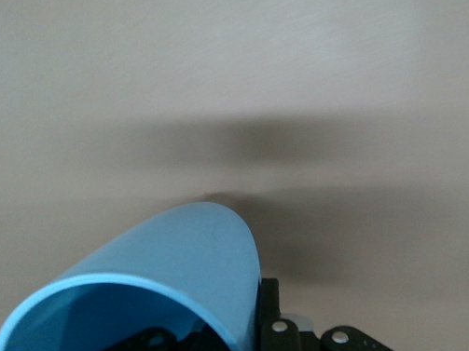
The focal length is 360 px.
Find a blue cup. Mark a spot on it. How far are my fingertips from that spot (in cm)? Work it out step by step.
Where the fingertips would meet: at (257, 299), depth ≈ 16.4 cm
Blue cup: at (180, 273), depth ≈ 10.9 cm
Forward = object depth − fingertip depth = 10.9 − 16.4 = -5.5 cm
Right of the fingertips ≈ -2.0 cm
Down from the fingertips ≈ -2.9 cm
Distance = √(forward² + right² + down²) = √((-5.5)² + (-2.0)² + (-2.9)²) = 6.5 cm
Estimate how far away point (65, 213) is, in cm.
22.3
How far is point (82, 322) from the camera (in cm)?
14.3
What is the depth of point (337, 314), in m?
0.24
